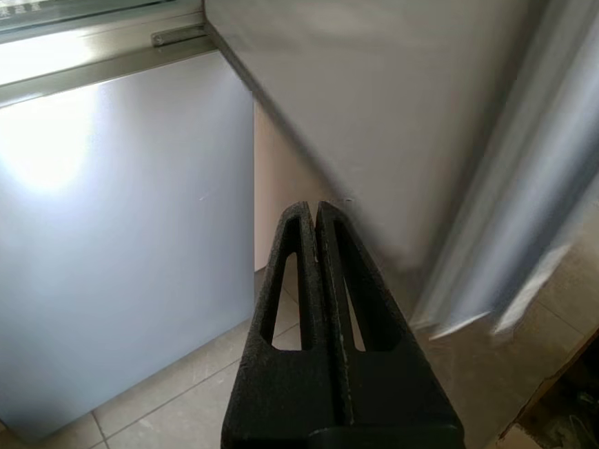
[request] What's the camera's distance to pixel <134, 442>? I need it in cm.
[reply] 99.4
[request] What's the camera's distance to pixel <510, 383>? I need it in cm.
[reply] 116.9
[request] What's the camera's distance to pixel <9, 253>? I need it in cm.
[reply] 64.7
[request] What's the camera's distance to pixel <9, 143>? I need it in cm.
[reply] 55.9
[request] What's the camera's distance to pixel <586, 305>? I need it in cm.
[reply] 136.2
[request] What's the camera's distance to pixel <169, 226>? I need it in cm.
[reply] 81.9
